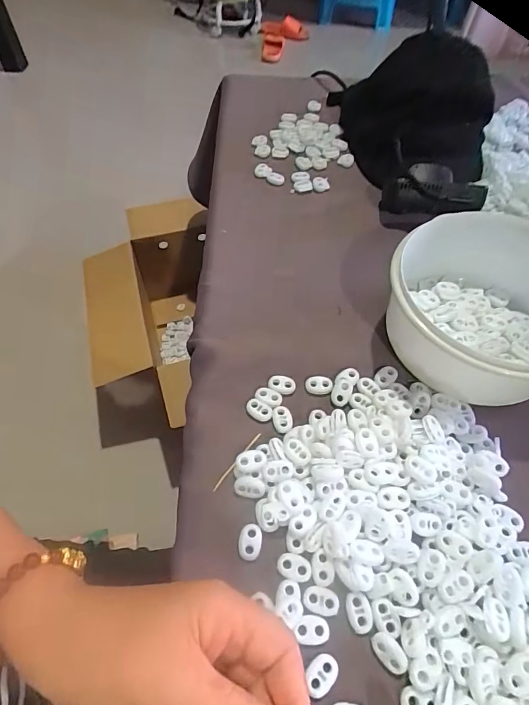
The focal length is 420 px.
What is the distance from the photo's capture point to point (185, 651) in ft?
0.607

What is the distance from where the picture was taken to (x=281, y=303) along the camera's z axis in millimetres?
399

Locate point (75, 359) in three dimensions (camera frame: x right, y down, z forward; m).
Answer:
(-0.514, 0.019, 1.131)

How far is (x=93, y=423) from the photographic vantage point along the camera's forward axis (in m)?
1.152

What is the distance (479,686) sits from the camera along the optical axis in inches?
8.99

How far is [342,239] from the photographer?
1.456 ft

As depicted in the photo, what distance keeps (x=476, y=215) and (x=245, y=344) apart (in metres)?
0.225

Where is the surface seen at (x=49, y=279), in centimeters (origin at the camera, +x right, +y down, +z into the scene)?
(-52.8, -18.1, 102.2)

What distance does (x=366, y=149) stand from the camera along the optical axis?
49.6 cm

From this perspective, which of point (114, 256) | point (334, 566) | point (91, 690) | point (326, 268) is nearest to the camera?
point (91, 690)

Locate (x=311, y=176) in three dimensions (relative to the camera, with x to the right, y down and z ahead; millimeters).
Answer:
(55, -208, 491)

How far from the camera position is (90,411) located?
45.37 inches

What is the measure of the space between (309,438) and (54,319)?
975 mm

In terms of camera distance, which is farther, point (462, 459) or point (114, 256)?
point (114, 256)

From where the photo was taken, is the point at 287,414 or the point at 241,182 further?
the point at 241,182

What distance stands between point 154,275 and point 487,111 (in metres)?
0.745

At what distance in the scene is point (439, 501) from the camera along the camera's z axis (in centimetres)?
28.5

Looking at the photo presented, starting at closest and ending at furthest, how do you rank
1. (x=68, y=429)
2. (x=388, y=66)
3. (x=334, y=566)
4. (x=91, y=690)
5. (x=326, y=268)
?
(x=91, y=690), (x=334, y=566), (x=326, y=268), (x=388, y=66), (x=68, y=429)

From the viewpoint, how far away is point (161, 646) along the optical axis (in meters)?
0.183

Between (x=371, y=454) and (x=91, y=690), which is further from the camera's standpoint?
(x=371, y=454)

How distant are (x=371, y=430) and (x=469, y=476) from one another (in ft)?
0.247

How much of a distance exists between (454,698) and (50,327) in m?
1.121

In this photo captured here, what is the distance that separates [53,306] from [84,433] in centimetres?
35.6
